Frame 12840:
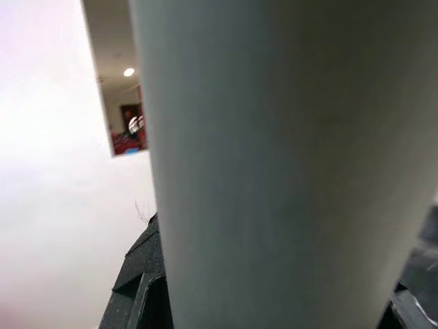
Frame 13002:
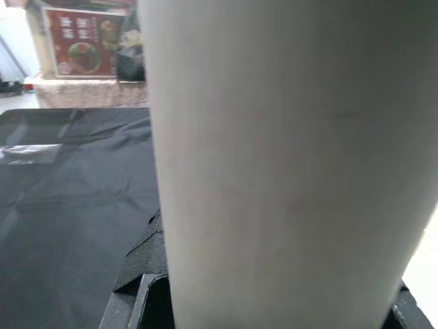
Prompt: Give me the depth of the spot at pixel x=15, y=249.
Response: roughly 26.9 cm

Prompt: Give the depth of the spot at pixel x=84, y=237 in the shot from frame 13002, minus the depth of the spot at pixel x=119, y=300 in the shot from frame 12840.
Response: 22.6 cm

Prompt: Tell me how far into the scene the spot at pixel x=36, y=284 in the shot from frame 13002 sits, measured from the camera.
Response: roughly 23.7 cm

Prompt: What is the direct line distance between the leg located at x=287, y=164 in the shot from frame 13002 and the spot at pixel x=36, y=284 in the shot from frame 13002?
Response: roughly 27.8 cm

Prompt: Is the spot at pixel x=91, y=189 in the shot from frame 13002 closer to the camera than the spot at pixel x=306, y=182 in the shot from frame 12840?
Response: nope

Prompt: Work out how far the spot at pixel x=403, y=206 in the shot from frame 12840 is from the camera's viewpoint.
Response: roughly 4.6 cm

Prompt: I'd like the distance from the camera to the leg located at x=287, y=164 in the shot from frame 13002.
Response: roughly 4.0 cm

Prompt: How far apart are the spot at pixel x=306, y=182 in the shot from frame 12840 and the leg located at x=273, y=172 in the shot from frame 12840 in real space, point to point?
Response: roughly 0.5 cm

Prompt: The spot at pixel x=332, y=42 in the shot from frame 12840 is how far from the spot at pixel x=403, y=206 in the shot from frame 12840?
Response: roughly 3.0 cm

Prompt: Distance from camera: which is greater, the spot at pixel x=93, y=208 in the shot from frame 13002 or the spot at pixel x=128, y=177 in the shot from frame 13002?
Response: the spot at pixel x=128, y=177 in the shot from frame 13002

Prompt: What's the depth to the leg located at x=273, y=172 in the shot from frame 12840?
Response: roughly 4.2 cm

